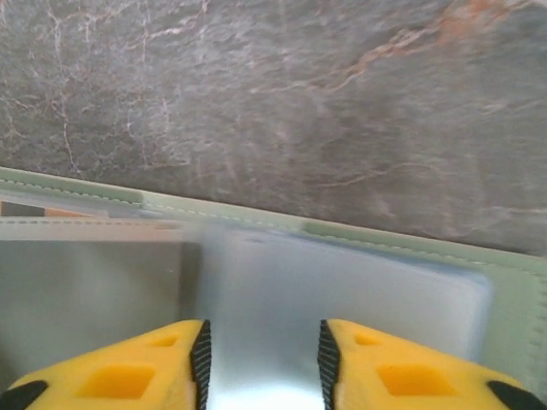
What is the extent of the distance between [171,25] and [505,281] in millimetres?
102

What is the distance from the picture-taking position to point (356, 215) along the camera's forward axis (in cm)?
10.0

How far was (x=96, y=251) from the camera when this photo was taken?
0.307 feet

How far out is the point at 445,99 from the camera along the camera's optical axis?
9.2 centimetres

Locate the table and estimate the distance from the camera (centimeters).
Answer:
(239, 66), 9.9 centimeters

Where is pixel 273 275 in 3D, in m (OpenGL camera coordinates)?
(0.000, -0.017, -0.097)

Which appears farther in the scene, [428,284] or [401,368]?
[428,284]

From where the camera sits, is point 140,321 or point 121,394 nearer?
point 121,394

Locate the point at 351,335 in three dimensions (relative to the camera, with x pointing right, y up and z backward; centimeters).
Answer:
(1.6, -2.6, -8.2)

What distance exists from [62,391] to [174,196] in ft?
0.18

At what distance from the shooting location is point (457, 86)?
0.09 metres

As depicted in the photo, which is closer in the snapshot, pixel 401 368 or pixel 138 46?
pixel 401 368

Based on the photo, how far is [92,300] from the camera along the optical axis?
9.4cm

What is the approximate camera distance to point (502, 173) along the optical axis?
9.3 cm

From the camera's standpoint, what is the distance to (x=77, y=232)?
0.09m

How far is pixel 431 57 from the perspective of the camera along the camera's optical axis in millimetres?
91

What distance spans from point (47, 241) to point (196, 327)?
0.04 meters

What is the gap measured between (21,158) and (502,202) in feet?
0.42
